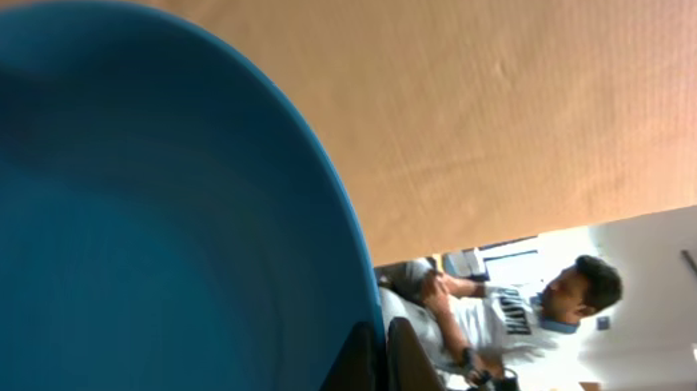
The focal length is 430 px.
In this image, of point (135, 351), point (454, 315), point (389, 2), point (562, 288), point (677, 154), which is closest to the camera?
point (135, 351)

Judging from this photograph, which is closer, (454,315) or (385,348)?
(385,348)

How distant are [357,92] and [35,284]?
0.294 m

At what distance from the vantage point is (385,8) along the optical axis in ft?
1.160

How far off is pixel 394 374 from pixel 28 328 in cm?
15.8

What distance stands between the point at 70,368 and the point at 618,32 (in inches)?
16.51

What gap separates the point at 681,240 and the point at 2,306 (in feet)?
18.488

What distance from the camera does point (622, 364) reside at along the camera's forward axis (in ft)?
15.675

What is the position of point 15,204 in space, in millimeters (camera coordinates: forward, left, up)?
(167, 124, -4)

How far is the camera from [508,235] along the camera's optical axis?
48.1 cm

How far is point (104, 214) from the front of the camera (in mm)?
165

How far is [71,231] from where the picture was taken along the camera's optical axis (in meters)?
0.166

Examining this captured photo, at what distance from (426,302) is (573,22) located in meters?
1.496

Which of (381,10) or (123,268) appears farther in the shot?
(381,10)

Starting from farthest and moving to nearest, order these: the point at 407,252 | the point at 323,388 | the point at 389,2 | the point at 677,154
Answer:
1. the point at 407,252
2. the point at 677,154
3. the point at 389,2
4. the point at 323,388

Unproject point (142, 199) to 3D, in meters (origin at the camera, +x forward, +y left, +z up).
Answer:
(0.161, 0.075, -0.001)

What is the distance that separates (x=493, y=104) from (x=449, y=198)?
0.368 ft

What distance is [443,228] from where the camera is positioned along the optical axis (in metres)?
0.484

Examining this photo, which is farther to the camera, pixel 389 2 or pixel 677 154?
pixel 677 154

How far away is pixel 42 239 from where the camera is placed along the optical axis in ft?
0.547

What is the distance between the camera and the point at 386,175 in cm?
44.9

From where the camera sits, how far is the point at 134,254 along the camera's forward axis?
162 millimetres

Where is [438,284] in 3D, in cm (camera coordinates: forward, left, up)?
(172.8, -36.5, -36.0)
